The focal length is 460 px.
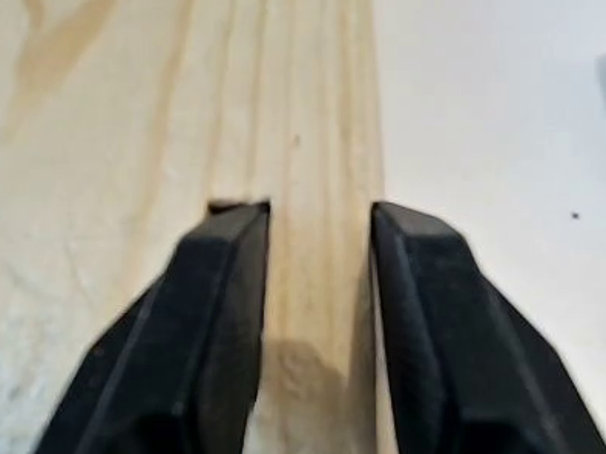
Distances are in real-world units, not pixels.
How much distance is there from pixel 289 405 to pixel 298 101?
69 millimetres

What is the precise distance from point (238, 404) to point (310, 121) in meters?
0.07

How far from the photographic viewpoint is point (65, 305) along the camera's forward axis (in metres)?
0.10

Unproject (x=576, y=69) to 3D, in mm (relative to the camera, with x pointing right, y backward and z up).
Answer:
(72, -121, 42)

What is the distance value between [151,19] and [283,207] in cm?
7.2

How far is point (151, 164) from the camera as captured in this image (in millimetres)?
112

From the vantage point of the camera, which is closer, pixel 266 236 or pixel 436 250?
pixel 436 250

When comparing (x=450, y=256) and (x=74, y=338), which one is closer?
(x=450, y=256)

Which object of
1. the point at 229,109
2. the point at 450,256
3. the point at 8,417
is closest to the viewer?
the point at 450,256

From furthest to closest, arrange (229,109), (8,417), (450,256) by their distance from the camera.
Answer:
(229,109)
(8,417)
(450,256)

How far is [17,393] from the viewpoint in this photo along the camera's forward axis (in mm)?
93

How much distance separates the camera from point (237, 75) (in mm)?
119

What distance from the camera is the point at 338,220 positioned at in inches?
3.90

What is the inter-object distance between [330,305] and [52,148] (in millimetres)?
80

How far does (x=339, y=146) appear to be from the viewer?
0.11 meters

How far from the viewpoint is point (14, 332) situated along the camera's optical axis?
0.10m

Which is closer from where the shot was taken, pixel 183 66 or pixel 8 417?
pixel 8 417

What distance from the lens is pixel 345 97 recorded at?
11.1 cm

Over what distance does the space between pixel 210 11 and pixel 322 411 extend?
107 mm

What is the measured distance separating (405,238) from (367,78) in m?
0.06

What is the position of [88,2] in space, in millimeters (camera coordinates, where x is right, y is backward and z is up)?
(-63, -134, 66)

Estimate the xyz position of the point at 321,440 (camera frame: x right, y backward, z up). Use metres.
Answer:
(0.003, -0.085, -0.038)

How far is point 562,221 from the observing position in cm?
10.9
